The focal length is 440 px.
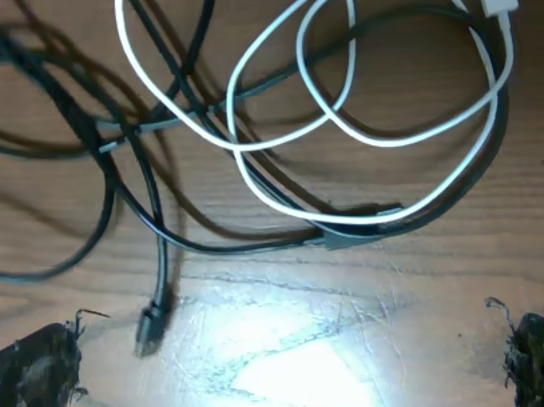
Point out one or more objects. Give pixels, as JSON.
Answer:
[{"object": "white cable", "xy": [397, 142]}]

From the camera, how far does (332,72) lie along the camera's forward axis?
208 millimetres

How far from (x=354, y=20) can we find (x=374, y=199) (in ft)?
0.281

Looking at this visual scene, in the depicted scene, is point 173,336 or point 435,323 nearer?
point 435,323

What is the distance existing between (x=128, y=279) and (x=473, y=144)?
0.188 meters

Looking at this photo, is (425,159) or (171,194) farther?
(171,194)

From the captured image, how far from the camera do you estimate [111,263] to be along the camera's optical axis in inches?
9.26

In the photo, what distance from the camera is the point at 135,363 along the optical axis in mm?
239

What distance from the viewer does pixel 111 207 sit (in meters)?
0.232

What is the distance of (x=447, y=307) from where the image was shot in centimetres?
21.2

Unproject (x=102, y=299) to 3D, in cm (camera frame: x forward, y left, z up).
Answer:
(23.8, 9.2, -5.3)

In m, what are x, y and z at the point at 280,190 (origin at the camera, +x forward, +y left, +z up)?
(0.218, -0.004, 0.007)

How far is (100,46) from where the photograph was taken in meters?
0.223

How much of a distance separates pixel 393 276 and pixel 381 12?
0.127m

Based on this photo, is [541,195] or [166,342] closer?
[541,195]

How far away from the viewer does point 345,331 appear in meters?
0.220

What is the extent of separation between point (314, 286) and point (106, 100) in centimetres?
14.4

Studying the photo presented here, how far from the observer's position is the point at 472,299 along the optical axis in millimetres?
209
